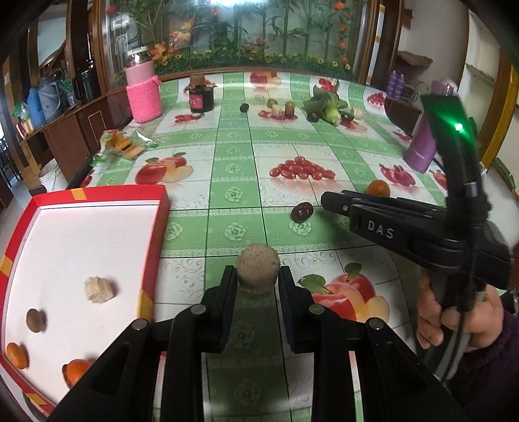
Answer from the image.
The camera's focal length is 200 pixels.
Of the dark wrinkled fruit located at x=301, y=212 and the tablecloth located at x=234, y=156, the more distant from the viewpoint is the tablecloth.
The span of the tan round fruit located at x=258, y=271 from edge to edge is 2.5 cm.
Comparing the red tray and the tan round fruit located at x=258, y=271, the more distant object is the red tray.
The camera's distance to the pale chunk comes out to 11.5 cm.
